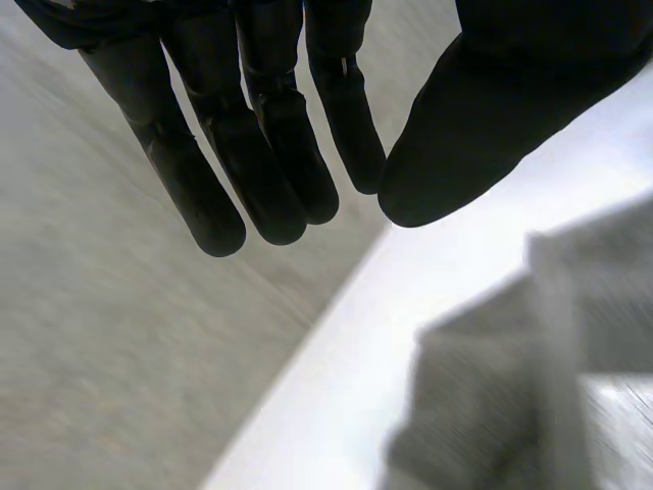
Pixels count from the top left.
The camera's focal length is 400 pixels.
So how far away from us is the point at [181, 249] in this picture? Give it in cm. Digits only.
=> 62.1
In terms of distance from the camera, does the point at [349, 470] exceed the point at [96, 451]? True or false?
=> False
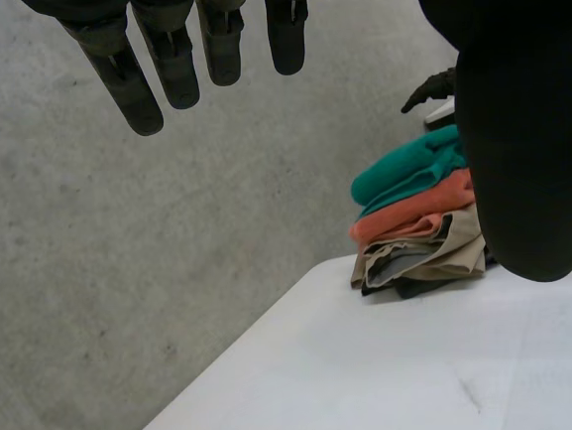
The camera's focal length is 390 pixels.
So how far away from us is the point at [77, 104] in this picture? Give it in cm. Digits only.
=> 69.0
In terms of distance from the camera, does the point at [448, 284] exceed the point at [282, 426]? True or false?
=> True
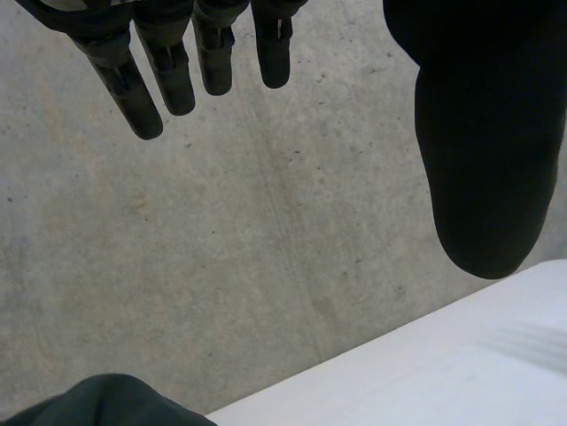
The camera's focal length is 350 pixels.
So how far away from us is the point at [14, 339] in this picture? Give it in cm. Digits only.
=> 56.5
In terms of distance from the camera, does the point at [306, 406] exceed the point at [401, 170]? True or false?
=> False
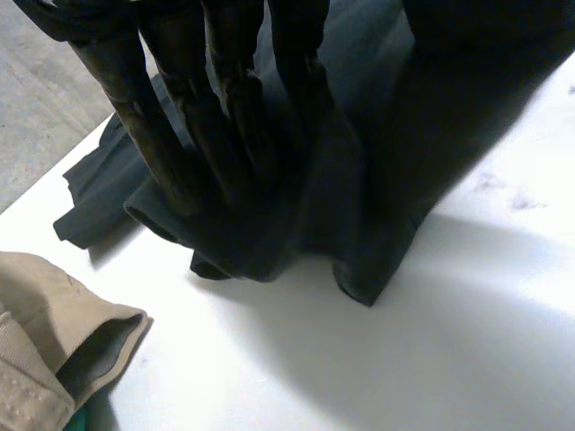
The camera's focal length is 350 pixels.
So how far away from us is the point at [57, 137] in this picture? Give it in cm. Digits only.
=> 59.2
